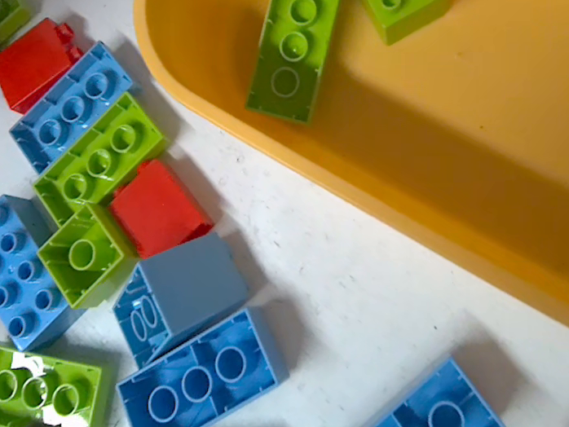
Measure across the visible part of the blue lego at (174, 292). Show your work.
Physical span ≈ 3.4 cm
Endpoints: (152, 256), (198, 331)
Apparent span = √((198 - 152)² + (331 - 256)²) = 88 px
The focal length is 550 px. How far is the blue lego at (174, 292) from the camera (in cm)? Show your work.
Depth = focal length · physical span / apparent span = 550 · 3.4 / 88 = 21.2 cm
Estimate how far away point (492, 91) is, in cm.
24.5
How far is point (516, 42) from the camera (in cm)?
24.8
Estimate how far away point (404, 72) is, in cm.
25.6
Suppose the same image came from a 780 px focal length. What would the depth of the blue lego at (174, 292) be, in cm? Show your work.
Depth = focal length · physical span / apparent span = 780 · 3.4 / 88 = 30.1 cm
